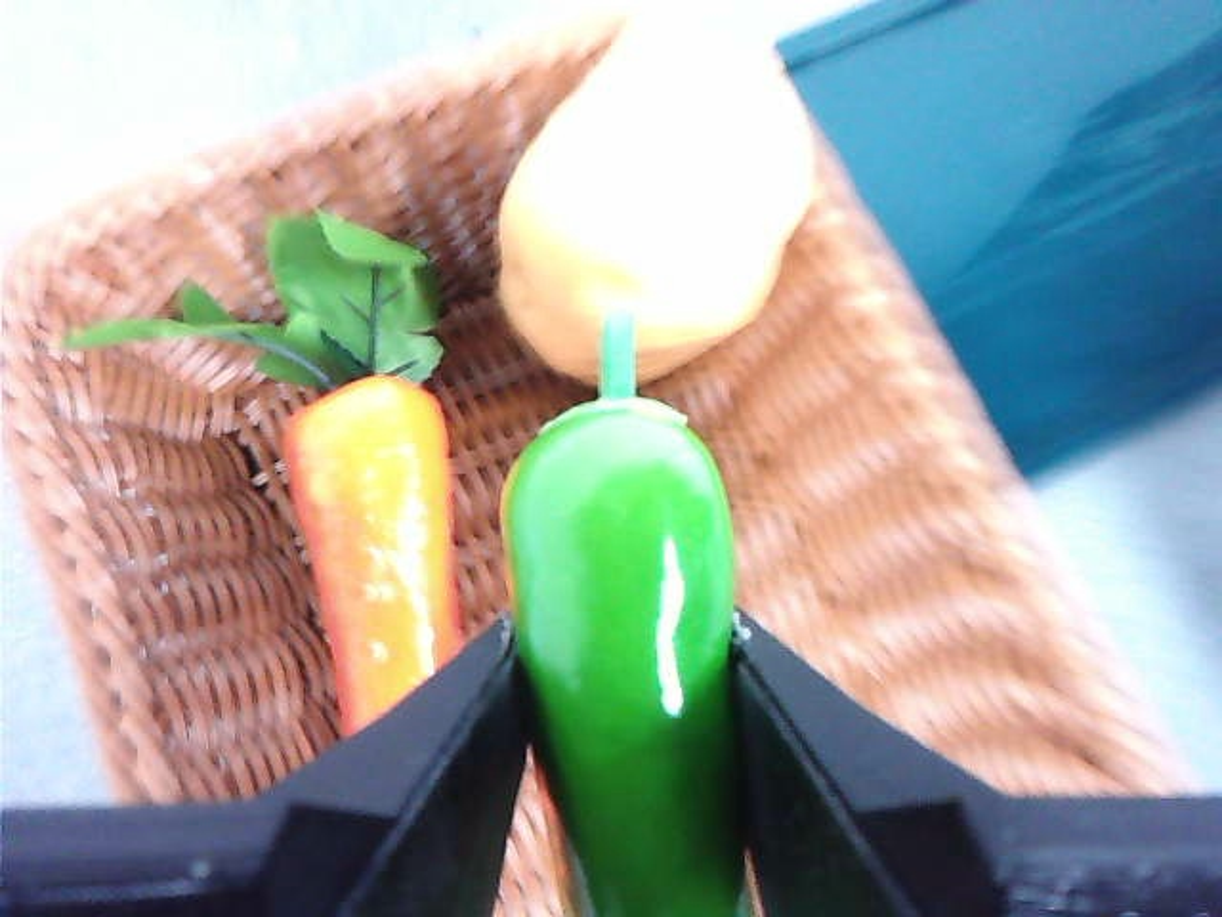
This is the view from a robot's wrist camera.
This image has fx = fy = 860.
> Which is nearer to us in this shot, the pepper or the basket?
The pepper is nearer.
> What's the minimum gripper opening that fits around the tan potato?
I'd estimate 6.8 centimetres.
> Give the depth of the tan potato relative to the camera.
19.1 centimetres, roughly.
